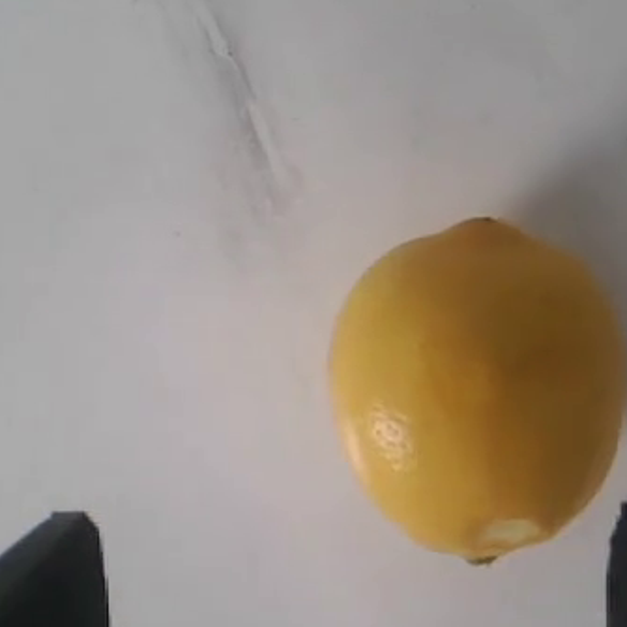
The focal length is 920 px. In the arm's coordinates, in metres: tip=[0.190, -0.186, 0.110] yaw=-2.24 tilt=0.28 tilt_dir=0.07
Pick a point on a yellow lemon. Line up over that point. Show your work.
Yellow lemon: at (478, 388)
Spot straight below the gripper: (402, 471)
Offset right in the image ~ 0.013 m
Offset up in the image ~ 0.017 m
Image right, in the arm's axes = (cos(yaw), sin(yaw)) = (cos(-2.24), sin(-2.24)) = (-0.620, -0.784)
Image up, in the arm's axes = (-sin(yaw), cos(yaw)) = (0.784, -0.620)
Move = offset right * image right + offset up * image up = 0.013 * (-0.620, -0.784) + 0.017 * (0.784, -0.620) = (0.005, -0.021) m
New position = tip + move = (0.190, -0.186) + (0.005, -0.021) = (0.195, -0.207) m
Distance to move = sqrt(0.005**2 + (-0.021)**2) = 0.022 m
Lined up to begin with (within 0.02 m)? 0.022 >= 0.02, so no
